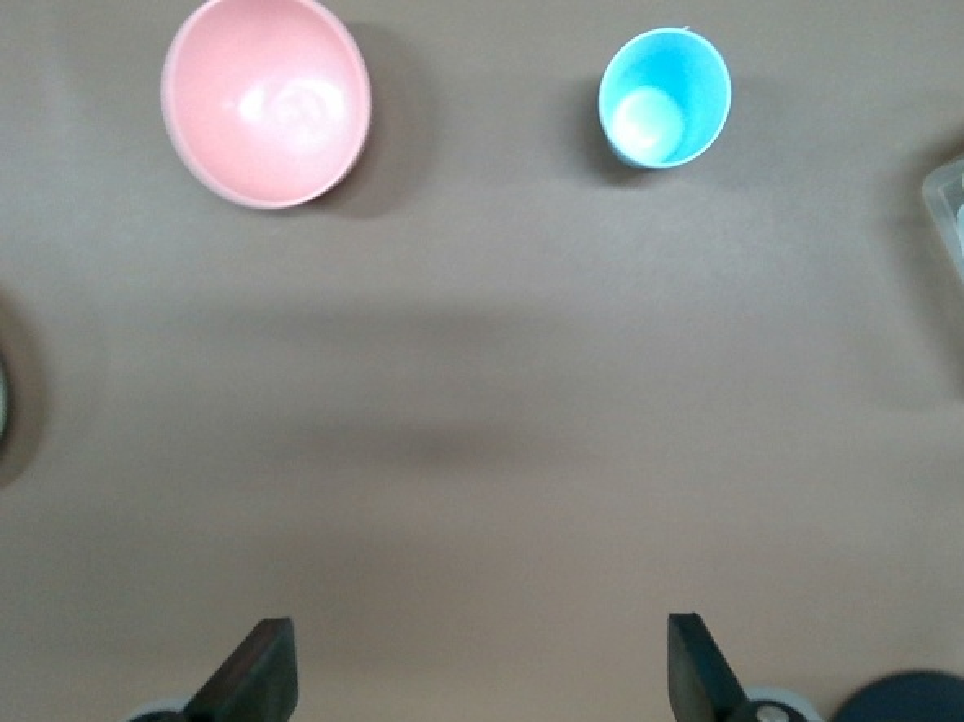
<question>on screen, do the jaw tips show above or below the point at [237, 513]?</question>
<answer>In the photo, the jaw tips are below the point at [237, 513].</answer>
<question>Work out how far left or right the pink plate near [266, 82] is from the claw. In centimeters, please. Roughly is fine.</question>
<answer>For the pink plate: 17 cm left.</answer>
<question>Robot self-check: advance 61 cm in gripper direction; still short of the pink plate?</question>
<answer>No</answer>
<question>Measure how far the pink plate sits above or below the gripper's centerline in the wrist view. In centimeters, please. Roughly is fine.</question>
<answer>Go 25 cm up.</answer>
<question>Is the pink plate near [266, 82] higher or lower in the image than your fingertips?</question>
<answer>In the image, the pink plate near [266, 82] appears higher than the fingertips.</answer>
